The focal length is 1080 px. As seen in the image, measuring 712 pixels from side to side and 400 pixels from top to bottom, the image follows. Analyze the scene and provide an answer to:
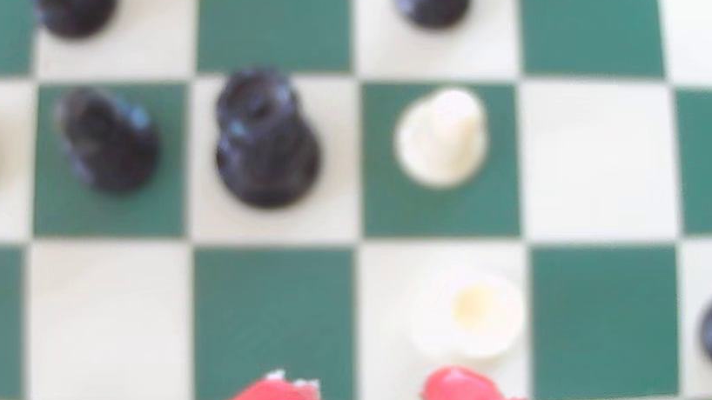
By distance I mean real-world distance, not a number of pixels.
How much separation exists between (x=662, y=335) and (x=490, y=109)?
2.61 inches

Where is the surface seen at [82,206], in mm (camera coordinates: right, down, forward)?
(-62, 2, 239)

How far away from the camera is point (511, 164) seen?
0.801ft

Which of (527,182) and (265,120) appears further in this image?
(527,182)

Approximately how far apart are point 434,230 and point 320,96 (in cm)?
4.0

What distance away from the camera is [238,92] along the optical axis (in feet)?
0.627

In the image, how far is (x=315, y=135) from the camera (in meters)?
0.231

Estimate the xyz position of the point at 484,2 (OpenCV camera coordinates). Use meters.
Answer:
(0.030, -0.047, 0.250)

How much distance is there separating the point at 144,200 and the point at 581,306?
0.102 metres

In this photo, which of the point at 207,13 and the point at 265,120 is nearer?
the point at 265,120

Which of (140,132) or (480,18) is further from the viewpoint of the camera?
(480,18)

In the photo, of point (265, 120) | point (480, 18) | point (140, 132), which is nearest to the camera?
point (265, 120)

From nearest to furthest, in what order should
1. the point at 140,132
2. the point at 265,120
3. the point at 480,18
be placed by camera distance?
the point at 265,120
the point at 140,132
the point at 480,18

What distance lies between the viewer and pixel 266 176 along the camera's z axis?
8.66 inches

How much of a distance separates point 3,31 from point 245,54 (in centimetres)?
5.9

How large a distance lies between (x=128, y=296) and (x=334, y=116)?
6.2cm

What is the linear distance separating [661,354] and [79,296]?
0.438 feet

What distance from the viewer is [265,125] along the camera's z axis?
0.191 m

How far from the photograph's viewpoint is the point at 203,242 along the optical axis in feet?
0.782

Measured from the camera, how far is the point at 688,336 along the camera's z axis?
0.239 metres

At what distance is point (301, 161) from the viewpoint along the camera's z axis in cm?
22.3

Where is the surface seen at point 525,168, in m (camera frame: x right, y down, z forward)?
(0.039, -0.007, 0.244)

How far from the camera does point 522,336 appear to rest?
237 mm
